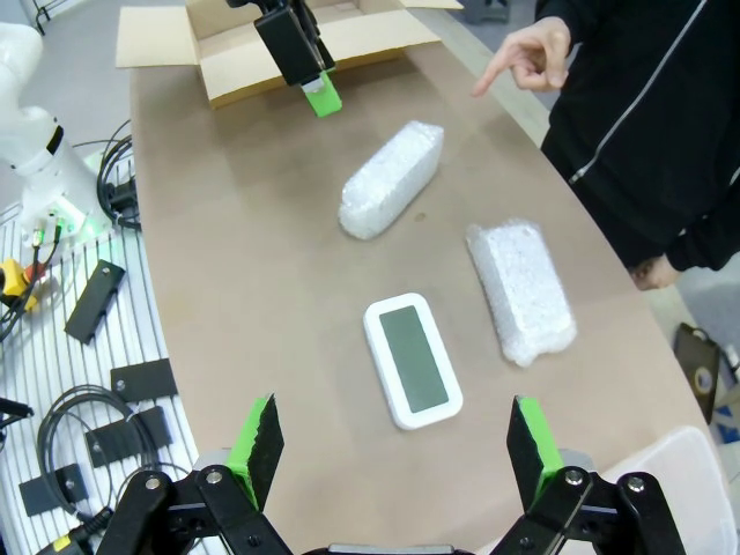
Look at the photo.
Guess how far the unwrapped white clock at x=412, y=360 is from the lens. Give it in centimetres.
41.8 centimetres
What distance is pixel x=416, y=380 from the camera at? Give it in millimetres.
410 millimetres
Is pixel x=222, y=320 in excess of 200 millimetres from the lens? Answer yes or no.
Yes
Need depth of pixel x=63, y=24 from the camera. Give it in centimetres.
246.0 centimetres
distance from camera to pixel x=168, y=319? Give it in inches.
18.8 inches
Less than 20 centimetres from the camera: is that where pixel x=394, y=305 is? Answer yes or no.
No
